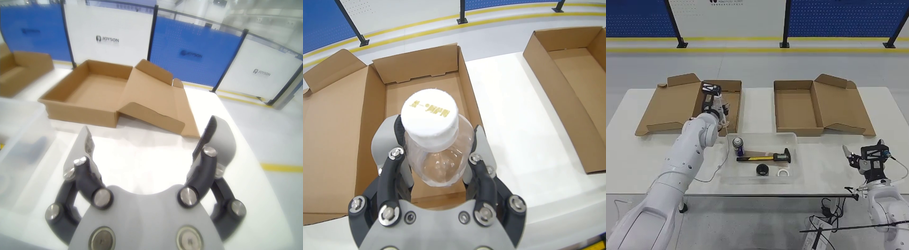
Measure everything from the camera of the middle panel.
Operator: If I'm looking through this camera, how far away is the white cap near <430, 116> in cm? Digits only.
Robot: 8.1
Operator: Which is closer to the camera if you compare point <385, 20> and point <538, 157>?
Robot: point <538, 157>
Operator: Is point <303, 112> or is point <406, 27> the farther one from the camera?
Robot: point <406, 27>
Operator: What's the range from the camera to point <566, 129> in cm? Digits only.
Robot: 27.5
Operator: How far would I have to move to get from the white cap near <430, 116> to point <303, 112> in a straight line in cm? Digits only.
Robot: 43.4
Operator: In three-dimensional space, how far apart are point <343, 64> and point <385, 20> in cm? Digits only.
Robot: 203.0
Operator: How far is point <390, 85> from me, looking through this camera in cm? Digits only.
Robot: 33.1
Operator: I want to know how far point <343, 64> is from the camera. Give it in cm. Digits only.
Robot: 26.2
